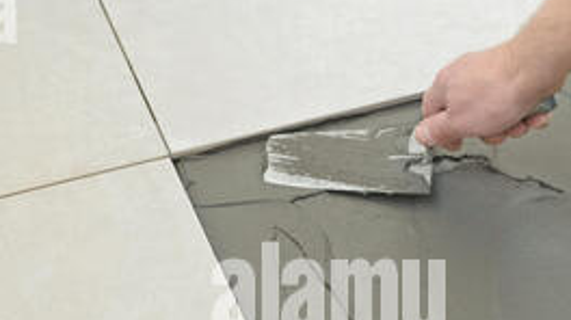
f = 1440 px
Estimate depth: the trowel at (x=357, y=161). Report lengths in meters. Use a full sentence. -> The range from the camera to the trowel at (x=357, y=161) is 1.213 meters.
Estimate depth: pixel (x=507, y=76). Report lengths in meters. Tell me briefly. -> The range from the camera to pixel (x=507, y=76) is 1.058 meters.
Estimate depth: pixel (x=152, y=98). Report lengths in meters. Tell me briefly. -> The range from the camera to pixel (x=152, y=98) is 1.271 meters.
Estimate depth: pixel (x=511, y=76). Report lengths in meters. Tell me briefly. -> The range from the camera to pixel (x=511, y=76) is 1.057 meters.
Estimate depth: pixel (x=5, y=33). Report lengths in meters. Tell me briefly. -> The range from the camera to pixel (x=5, y=33) is 1.310 meters.
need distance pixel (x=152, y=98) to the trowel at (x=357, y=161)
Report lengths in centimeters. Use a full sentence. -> In the real scene, pixel (x=152, y=98) and the trowel at (x=357, y=161) are separated by 20.0 centimeters, point to point.
